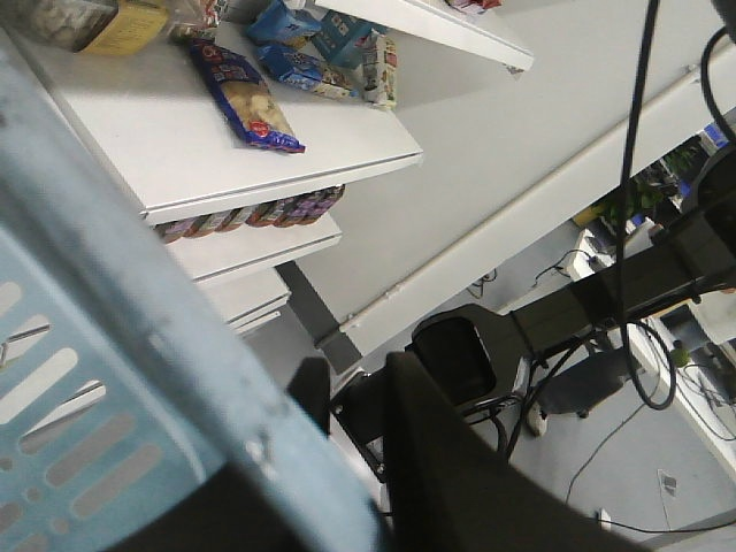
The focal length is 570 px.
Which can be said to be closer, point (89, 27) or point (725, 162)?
point (725, 162)

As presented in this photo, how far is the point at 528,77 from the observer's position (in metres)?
1.29

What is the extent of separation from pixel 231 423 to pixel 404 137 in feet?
4.18

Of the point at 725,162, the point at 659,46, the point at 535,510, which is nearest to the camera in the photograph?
the point at 535,510

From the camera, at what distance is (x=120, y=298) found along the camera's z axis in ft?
0.22

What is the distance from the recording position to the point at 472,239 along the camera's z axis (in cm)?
149.9

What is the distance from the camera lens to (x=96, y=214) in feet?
0.23

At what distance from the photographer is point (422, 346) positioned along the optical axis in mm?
513

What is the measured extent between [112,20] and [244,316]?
0.96 metres

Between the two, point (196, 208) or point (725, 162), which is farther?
point (196, 208)

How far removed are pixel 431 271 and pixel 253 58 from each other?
2.617 feet

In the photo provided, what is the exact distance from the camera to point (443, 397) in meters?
0.10

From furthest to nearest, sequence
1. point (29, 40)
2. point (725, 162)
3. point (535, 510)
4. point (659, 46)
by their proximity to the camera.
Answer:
point (659, 46) > point (29, 40) > point (725, 162) > point (535, 510)

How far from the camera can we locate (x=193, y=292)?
0.239ft

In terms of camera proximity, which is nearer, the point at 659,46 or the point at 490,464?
the point at 490,464

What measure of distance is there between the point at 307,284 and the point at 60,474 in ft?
4.96

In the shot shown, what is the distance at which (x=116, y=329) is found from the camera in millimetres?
71

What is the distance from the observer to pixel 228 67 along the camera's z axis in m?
0.89

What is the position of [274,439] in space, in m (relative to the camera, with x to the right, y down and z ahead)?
(-0.010, 0.024, 0.071)

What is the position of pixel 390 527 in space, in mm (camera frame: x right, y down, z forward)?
(5, 38, 77)

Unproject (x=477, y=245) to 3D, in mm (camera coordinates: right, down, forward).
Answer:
(330, -15, 1502)

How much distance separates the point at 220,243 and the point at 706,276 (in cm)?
93.1

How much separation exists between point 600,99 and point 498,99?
22.3cm
